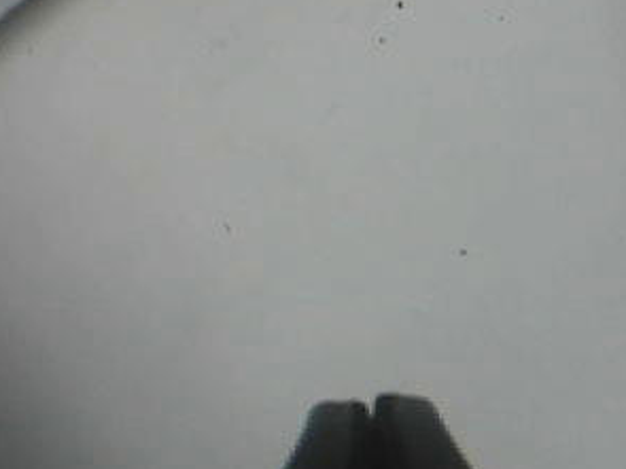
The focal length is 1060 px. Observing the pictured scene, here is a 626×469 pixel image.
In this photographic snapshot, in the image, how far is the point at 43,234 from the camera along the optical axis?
31.7 centimetres

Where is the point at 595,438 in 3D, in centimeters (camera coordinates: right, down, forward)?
(5.5, 4.0, 20.6)

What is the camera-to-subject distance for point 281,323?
258 millimetres

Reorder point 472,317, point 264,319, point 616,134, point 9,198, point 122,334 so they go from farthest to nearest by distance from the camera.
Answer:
point 9,198 > point 122,334 > point 264,319 > point 472,317 > point 616,134

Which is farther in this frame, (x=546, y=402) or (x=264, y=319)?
(x=264, y=319)

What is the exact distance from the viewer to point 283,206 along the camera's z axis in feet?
0.844

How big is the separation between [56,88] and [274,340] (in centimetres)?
10.8

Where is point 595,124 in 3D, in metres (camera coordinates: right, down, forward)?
(0.055, -0.022, 0.205)

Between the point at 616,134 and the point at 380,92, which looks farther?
the point at 380,92

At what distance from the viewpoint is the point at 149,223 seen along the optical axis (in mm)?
287

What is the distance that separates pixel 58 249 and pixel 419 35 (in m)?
0.135

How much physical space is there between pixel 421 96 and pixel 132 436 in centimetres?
12.7

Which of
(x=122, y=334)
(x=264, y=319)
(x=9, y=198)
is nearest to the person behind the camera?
(x=264, y=319)

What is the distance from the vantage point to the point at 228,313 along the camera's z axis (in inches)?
10.60

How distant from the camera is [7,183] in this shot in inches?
12.89

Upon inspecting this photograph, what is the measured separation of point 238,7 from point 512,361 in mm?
113

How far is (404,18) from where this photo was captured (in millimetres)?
234

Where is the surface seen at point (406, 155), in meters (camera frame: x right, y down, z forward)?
(0.021, -0.017, 0.234)

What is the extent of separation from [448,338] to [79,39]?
5.73 inches

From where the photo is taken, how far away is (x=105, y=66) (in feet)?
0.978

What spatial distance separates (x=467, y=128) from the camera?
0.733 feet

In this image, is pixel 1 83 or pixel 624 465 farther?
pixel 1 83

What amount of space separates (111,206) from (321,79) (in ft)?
0.264
